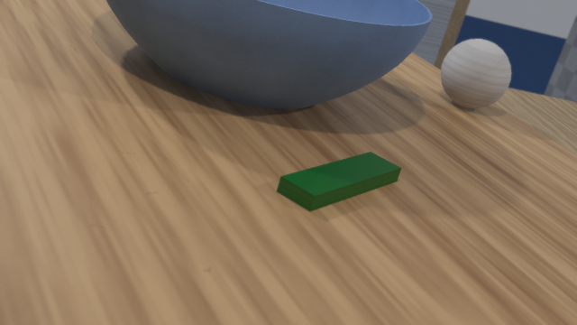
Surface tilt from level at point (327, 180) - 0 degrees
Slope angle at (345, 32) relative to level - 84 degrees
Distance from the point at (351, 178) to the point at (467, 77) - 16.9 cm
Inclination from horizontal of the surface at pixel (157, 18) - 63 degrees
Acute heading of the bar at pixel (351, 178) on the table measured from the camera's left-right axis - 51 degrees
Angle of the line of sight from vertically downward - 68 degrees
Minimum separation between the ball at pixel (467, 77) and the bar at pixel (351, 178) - 13.3 cm
